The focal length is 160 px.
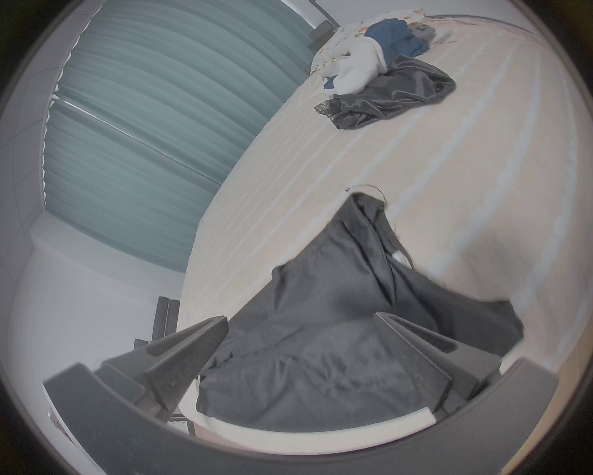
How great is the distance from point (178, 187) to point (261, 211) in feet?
4.983

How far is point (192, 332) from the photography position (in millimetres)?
63

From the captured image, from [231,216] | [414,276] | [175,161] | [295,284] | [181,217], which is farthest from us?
[181,217]

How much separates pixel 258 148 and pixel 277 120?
0.214m

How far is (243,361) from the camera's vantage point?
8.99 inches

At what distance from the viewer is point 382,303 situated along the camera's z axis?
12.6cm

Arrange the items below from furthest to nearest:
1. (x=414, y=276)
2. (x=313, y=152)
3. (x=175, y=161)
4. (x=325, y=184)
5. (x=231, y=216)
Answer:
(x=175, y=161), (x=231, y=216), (x=313, y=152), (x=325, y=184), (x=414, y=276)

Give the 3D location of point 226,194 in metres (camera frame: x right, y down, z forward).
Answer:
(-0.403, -0.251, 0.872)

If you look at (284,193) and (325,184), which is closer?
(325,184)

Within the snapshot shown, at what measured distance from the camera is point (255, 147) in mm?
879

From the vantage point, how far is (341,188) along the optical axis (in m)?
0.235

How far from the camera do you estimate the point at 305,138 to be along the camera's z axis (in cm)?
40.3

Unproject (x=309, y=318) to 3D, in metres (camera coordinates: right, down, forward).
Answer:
(0.016, 0.098, 0.182)

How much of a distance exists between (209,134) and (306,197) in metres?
1.429

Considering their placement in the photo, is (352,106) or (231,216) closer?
(352,106)

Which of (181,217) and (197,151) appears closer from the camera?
(197,151)

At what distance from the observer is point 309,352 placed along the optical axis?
0.156 metres

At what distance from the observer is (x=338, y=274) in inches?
7.05

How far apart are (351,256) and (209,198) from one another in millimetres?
1751

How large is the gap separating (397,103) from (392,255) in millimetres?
246

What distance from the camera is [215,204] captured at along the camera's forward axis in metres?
1.056

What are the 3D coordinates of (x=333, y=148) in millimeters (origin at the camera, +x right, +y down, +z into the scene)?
(74, -176, 288)

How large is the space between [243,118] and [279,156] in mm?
1097
